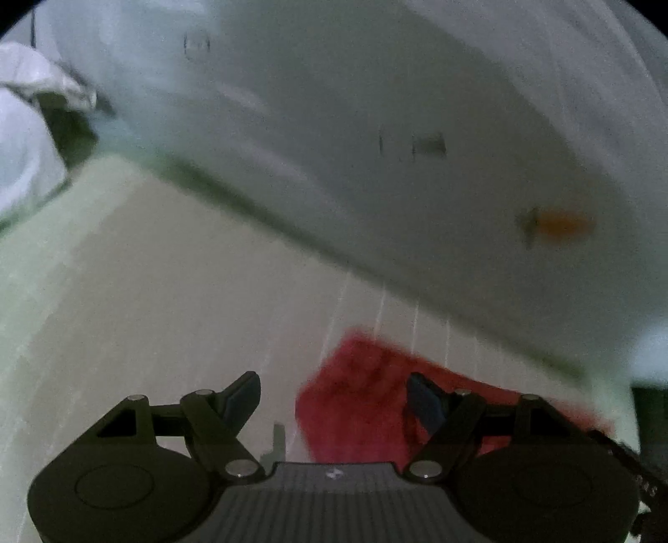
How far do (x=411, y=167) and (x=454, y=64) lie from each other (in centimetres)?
8.5

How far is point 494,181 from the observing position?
7.58 inches

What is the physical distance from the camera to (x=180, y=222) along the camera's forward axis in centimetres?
30.8

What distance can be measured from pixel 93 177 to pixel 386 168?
0.38m

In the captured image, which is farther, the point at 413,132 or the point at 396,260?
the point at 396,260

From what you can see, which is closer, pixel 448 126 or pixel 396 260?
pixel 448 126

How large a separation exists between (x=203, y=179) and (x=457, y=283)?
27.7 centimetres

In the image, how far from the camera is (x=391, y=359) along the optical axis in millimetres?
287

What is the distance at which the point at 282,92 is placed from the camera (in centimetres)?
19.4

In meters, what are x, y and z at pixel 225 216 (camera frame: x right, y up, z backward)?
(-0.121, 0.083, -0.329)

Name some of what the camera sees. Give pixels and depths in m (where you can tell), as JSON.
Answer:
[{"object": "crumpled white garment", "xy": [25, 138]}, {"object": "red checked cloth", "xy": [359, 401], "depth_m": 0.249}, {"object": "pale green grid-lined bed sheet", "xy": [175, 301], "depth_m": 0.253}]

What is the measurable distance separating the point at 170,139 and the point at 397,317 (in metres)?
0.30

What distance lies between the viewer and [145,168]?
1.106 feet

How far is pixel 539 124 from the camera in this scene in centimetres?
14.8

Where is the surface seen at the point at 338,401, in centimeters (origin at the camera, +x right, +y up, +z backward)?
(0.5, -9.3, -24.5)

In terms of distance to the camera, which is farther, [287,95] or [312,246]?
[312,246]

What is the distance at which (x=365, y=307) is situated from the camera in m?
0.32

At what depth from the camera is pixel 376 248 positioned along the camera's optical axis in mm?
281
